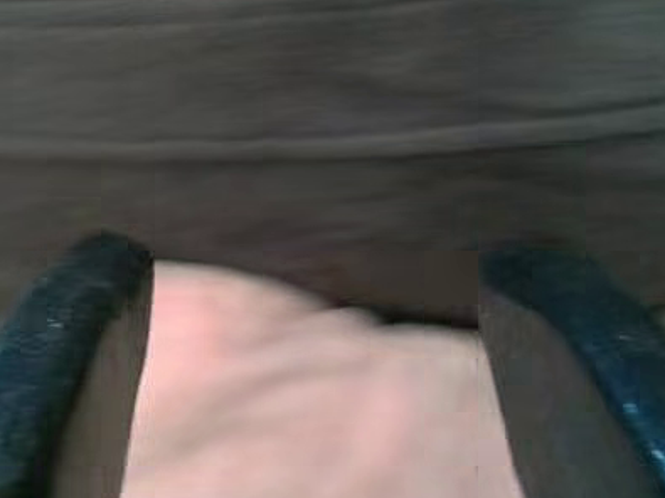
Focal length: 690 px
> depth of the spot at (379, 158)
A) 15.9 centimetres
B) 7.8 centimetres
A
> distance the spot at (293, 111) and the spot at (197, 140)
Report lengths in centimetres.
2.4 centimetres
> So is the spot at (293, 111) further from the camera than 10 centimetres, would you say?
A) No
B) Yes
B
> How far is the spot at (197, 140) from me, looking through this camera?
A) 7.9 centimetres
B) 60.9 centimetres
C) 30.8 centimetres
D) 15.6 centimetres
D
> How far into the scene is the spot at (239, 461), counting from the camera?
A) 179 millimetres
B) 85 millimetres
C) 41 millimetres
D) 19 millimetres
A
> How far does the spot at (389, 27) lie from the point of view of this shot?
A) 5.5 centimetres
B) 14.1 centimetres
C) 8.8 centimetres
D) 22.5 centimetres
B
